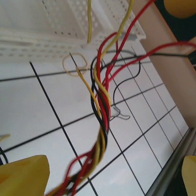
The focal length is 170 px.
Operator: How far is it, along the gripper's heading, from the fingertips to the white basket seen at [42, 37] (inches)? Leave out the unit.
Robot: 7.0
Operator: In order to align with the white basket seen at [42, 37], should the arm translate left or right?
Robot: left
